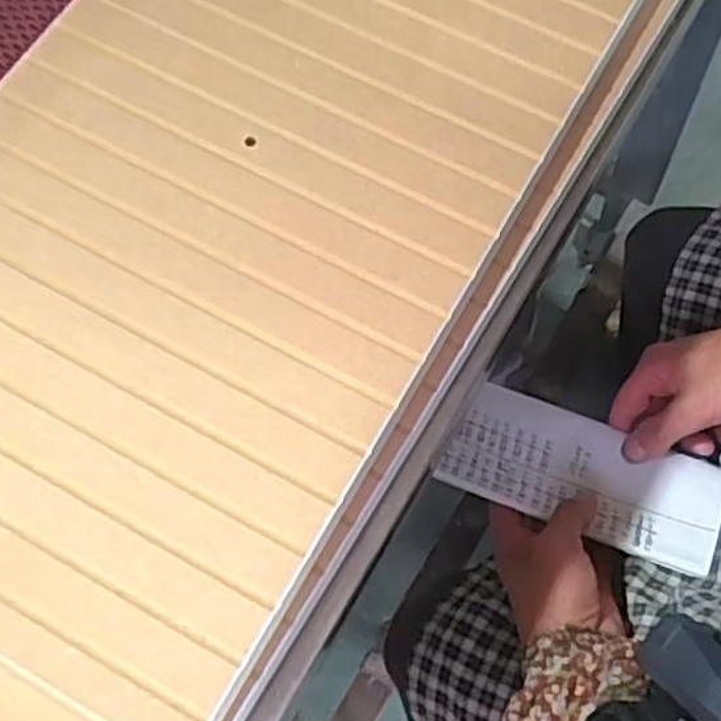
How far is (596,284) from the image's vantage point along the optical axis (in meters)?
0.85

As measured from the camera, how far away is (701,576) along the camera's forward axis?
47.9 centimetres

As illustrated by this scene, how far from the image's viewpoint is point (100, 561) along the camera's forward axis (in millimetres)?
306

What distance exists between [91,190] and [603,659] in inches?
12.78

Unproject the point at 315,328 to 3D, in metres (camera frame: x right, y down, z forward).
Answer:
(-0.016, -0.013, 0.321)

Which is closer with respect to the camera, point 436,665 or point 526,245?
point 526,245

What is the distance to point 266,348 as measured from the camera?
1.052 ft

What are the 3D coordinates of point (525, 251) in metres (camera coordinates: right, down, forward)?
(0.070, -0.046, 0.332)

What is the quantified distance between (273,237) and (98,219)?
0.234 feet

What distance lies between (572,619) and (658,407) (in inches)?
6.49

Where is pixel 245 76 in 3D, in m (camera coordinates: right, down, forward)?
(-0.047, -0.123, 0.360)

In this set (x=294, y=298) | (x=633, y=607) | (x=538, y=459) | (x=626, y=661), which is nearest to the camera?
(x=294, y=298)

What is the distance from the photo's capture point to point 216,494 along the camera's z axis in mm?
306

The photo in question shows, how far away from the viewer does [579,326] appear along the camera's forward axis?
859 mm

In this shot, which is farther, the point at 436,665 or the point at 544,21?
the point at 436,665

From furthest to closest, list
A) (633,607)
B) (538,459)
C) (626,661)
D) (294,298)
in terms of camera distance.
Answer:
(538,459) → (633,607) → (626,661) → (294,298)

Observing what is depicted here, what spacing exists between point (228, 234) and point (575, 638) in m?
0.28

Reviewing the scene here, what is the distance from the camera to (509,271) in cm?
33.0

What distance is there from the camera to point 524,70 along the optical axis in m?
0.34

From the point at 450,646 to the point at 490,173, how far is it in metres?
0.32

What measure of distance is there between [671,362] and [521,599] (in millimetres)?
176

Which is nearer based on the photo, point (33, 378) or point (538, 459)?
point (33, 378)

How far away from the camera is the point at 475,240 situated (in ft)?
1.05
